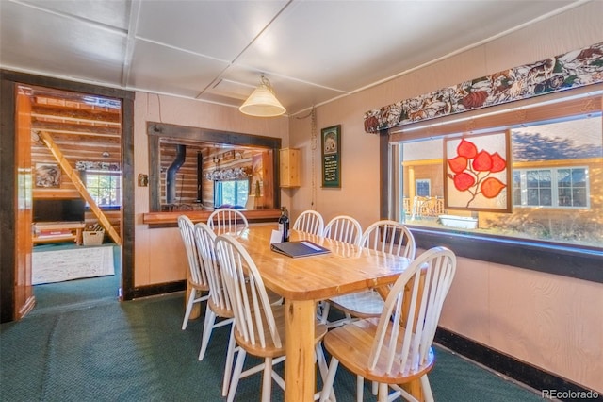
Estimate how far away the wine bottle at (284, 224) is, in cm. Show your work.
Opposite edges: (284, 206), (283, 241)
Real span ≈ 27.6 cm
Span in pixels = sqrt((284 - 283)^2 + (241 - 206)^2) = 35 px
Focal length ≈ 280 px
Depth = focal length * real span / span in pixels = 280 * 27.6 / 35 = 220.8 cm
